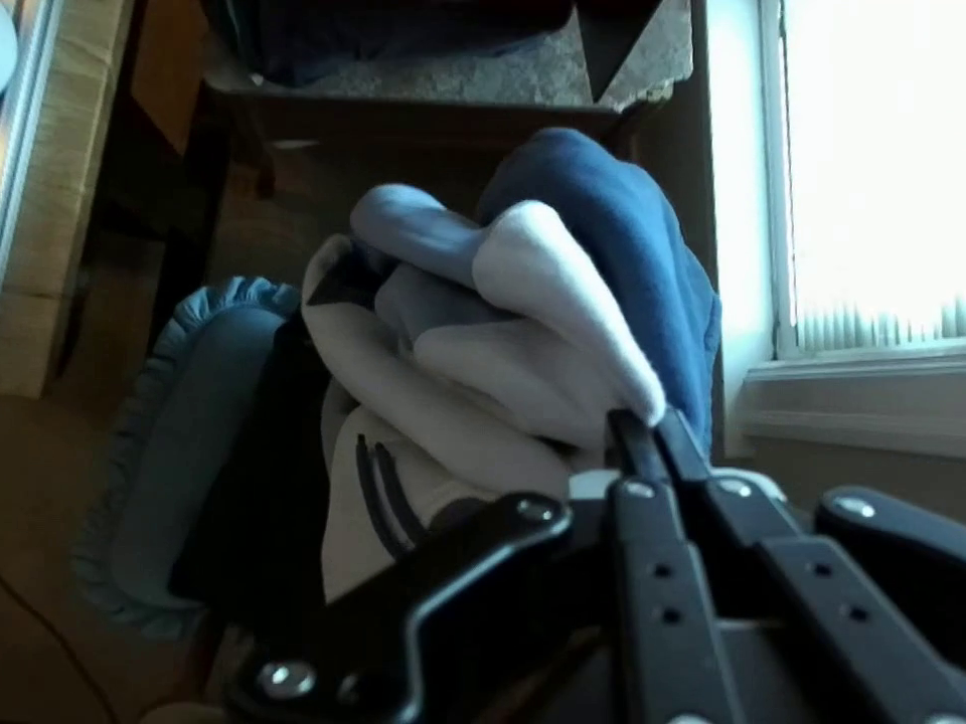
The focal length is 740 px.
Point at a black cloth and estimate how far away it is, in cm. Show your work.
Location: (294, 38)
Edges: (224, 43), (531, 43)
Size in pixels = 531 - 224 = 307 px
True size ≈ 36.0 cm
Distance from the camera = focal length · true size / size in pixels = 740 · 36.0 / 307 = 86.8 cm
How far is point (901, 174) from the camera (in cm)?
81.5
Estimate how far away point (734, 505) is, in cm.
12.3
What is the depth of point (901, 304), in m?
0.818
